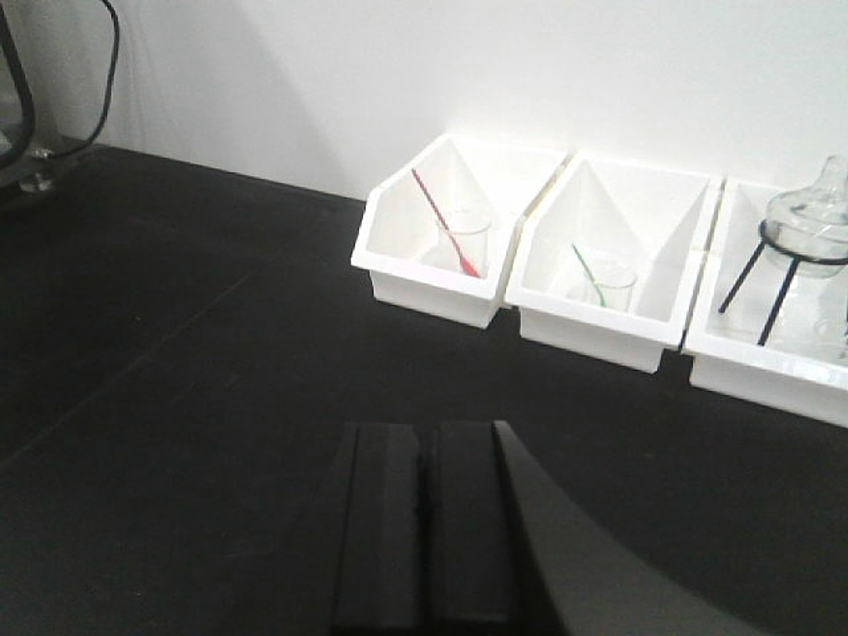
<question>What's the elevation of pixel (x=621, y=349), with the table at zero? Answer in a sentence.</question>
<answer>Pixel (x=621, y=349) is 2.2 centimetres above the table.</answer>
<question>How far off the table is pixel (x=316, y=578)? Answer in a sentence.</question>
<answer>Measured up from the table, pixel (x=316, y=578) is at 31.9 centimetres.</answer>
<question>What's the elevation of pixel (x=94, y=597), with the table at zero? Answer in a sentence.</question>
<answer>Relative to the table, the height of pixel (x=94, y=597) is 0.0 centimetres.</answer>
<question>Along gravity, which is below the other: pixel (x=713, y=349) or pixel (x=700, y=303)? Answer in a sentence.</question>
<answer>Of pixel (x=713, y=349) and pixel (x=700, y=303), pixel (x=713, y=349) is lower.</answer>
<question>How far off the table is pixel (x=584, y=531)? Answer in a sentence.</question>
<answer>Relative to the table, the height of pixel (x=584, y=531) is 31.8 centimetres.</answer>
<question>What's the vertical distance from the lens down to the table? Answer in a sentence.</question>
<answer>The camera is 38.9 centimetres above the table.</answer>
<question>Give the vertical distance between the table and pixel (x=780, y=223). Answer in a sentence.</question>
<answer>Relative to the table, the height of pixel (x=780, y=223) is 13.5 centimetres.</answer>
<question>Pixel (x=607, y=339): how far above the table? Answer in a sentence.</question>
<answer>Relative to the table, the height of pixel (x=607, y=339) is 3.0 centimetres.</answer>
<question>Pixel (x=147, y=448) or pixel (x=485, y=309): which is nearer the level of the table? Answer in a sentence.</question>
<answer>The one that's lower is pixel (x=147, y=448).</answer>
